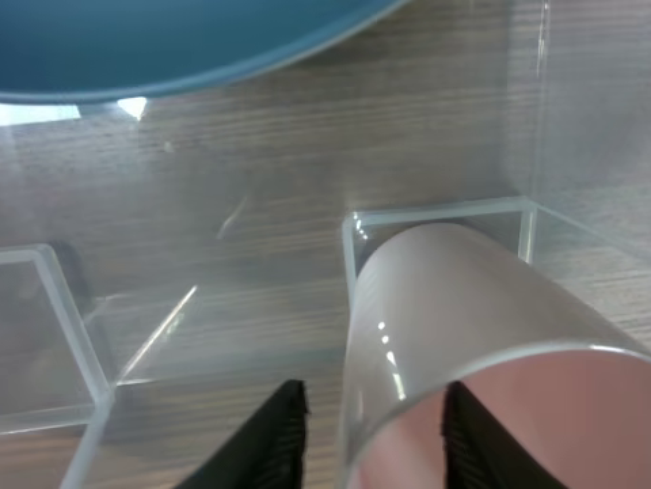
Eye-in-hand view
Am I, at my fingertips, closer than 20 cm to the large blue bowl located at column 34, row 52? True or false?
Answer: True.
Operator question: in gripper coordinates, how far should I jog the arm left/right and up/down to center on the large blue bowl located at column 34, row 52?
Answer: Left 6.0 cm, up 6.9 cm.
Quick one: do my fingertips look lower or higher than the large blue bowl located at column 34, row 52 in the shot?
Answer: Lower.
